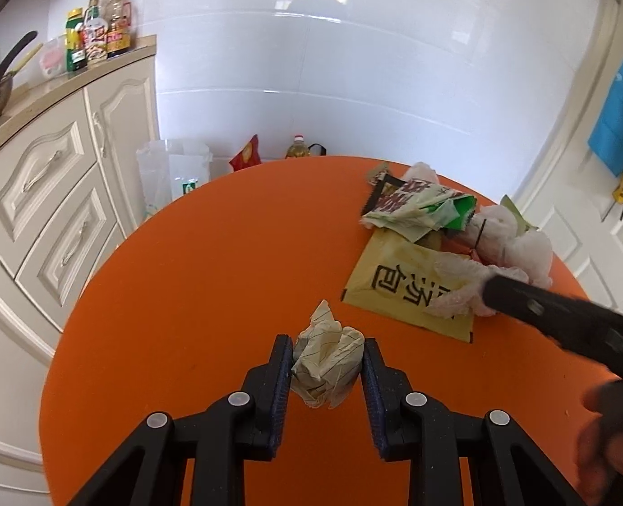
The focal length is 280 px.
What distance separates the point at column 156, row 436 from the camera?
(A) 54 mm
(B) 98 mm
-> A
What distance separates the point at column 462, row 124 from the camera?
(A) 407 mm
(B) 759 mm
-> B
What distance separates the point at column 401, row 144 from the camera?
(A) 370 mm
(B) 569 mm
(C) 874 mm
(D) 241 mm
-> C
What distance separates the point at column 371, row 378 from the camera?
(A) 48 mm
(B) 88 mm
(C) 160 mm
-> B
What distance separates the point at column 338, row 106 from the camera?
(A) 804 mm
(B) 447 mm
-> A
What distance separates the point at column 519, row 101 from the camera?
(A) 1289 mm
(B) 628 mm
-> B
